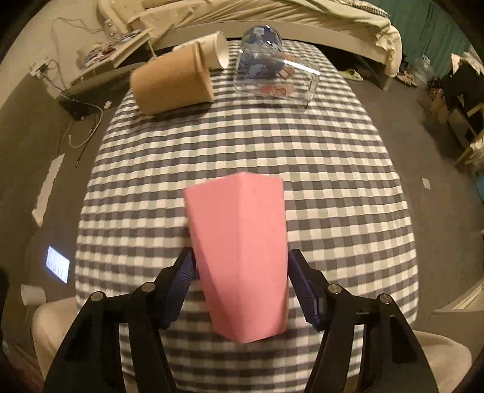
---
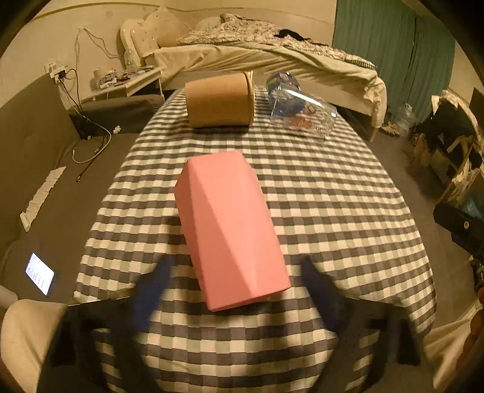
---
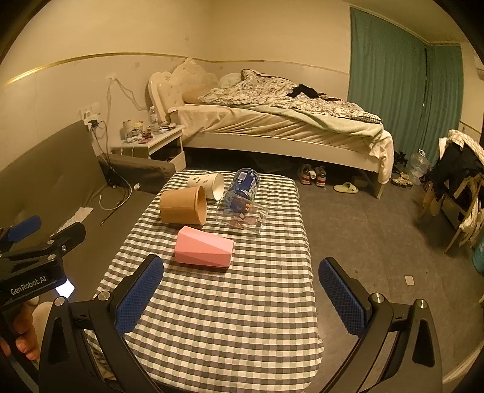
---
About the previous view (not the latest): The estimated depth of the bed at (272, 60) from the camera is 0.965 meters.
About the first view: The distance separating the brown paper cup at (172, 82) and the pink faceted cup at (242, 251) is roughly 0.185 meters.
